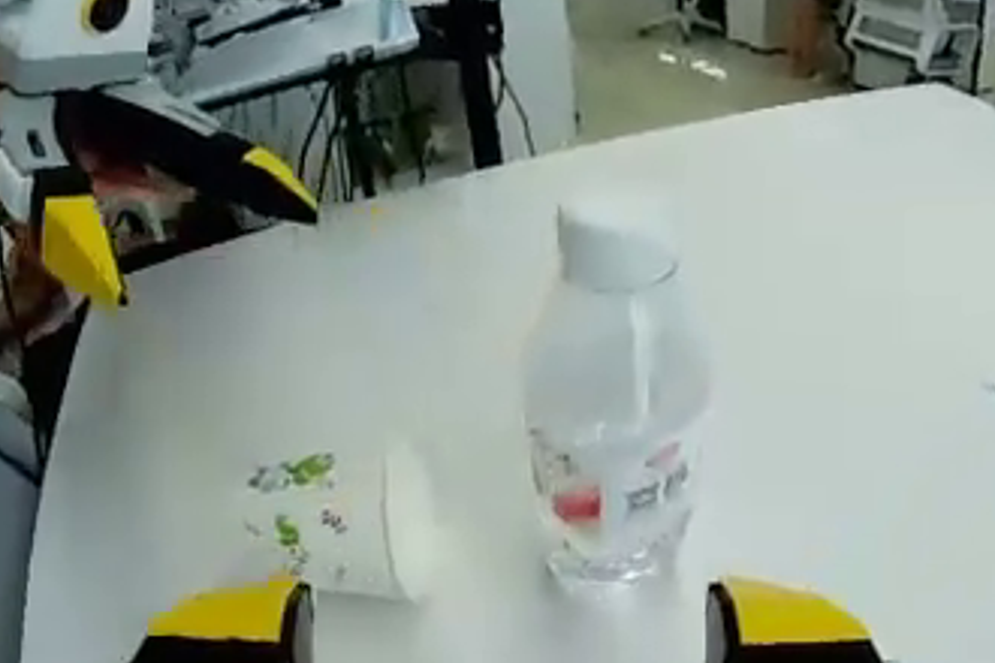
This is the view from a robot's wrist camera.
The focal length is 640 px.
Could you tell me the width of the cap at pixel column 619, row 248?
I'd estimate 2.9cm.

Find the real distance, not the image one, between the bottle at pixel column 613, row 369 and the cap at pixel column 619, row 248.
Close to 3.5cm.

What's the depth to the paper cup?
The camera is 22.9cm from the paper cup.

